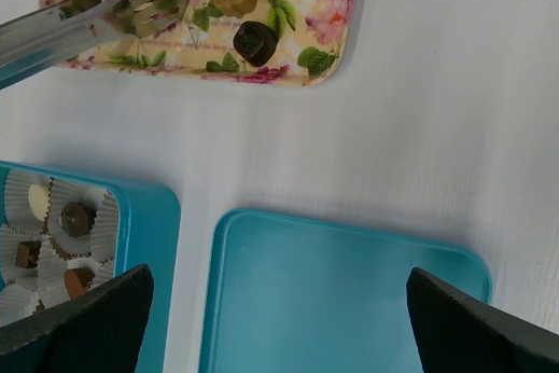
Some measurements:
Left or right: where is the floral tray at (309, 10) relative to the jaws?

Right

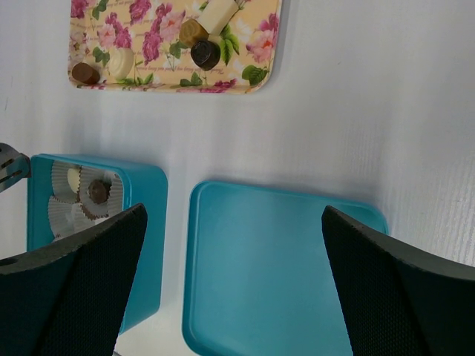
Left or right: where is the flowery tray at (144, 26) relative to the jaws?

Left

